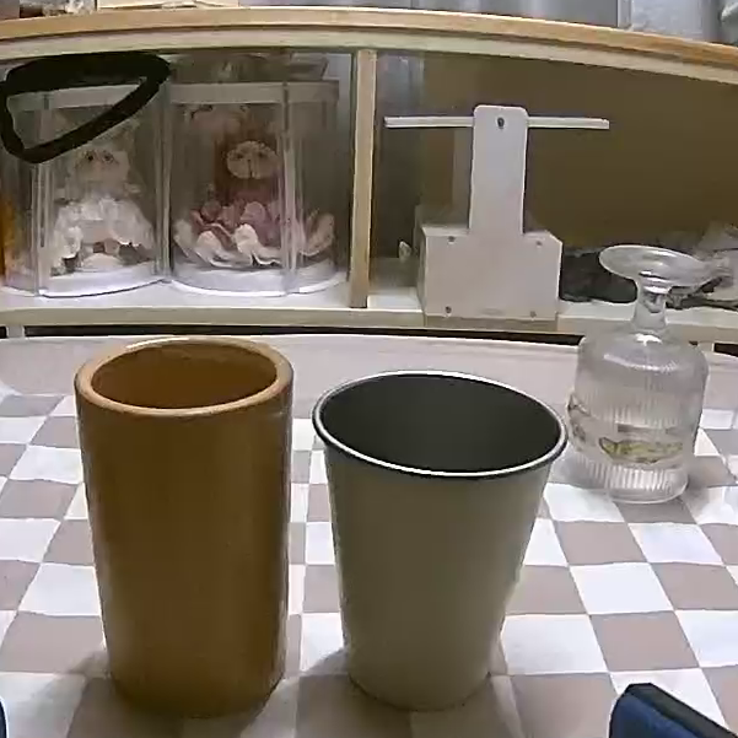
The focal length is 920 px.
After a quarter turn counterclockwise, is the grey steel cup located at (x=432, y=532) below or above the tall tan cup located at (x=187, y=520)?
Above.
After turning the printed photo 180 degrees, which side of the grey steel cup located at (x=432, y=532) is the tall tan cup located at (x=187, y=520) on, left or right?
Right.
